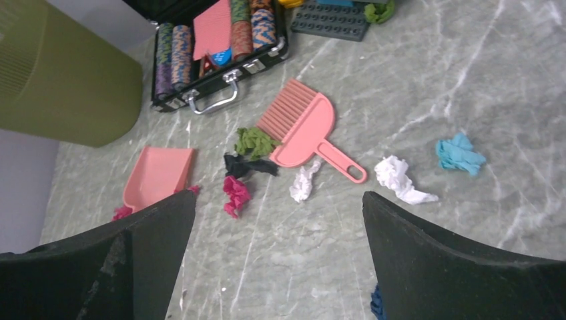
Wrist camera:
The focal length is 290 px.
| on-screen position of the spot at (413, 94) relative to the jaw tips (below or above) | Above |
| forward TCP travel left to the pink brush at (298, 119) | 233 mm |
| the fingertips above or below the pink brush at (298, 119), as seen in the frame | Below |
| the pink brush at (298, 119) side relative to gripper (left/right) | Right |
